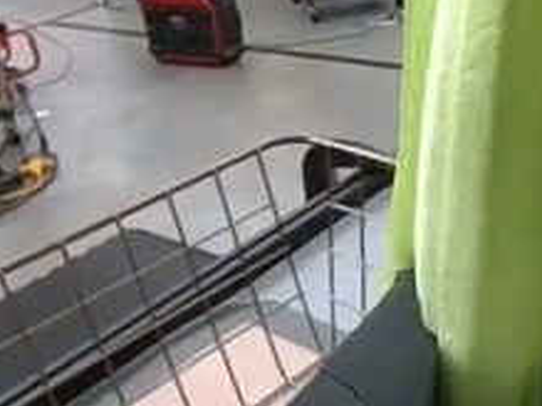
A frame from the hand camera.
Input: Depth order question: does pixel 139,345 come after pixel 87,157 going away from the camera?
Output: No
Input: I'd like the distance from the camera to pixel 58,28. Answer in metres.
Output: 4.91
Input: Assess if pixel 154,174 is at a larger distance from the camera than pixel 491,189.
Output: Yes
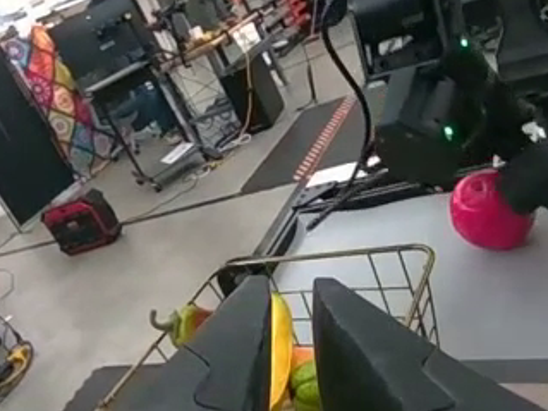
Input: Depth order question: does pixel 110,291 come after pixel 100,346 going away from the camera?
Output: Yes
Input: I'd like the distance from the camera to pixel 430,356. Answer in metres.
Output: 0.07
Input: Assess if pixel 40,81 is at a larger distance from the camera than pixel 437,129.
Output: Yes
